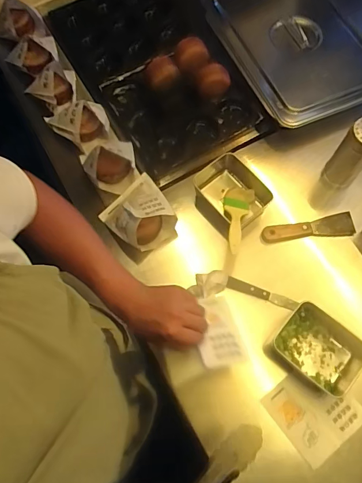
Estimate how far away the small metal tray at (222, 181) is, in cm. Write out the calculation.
Endpoints: (203, 168), (253, 221)
Physical size ≈ 14.2 cm
Size in the image = sqrt((253 - 203)^2 + (221 - 168)^2) = 73 px
Focal length ≈ 380 px
Distance = focal length * physical size / size in the image = 380 * 14.2 / 73 = 73.9 cm
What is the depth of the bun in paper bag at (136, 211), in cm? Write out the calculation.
Endpoints: (126, 189), (174, 239)
Physical size ≈ 13.1 cm
Size in the image = sqrt((174 - 126)^2 + (239 - 189)^2) = 69 px
Distance = focal length * physical size / size in the image = 380 * 13.1 / 69 = 72.1 cm
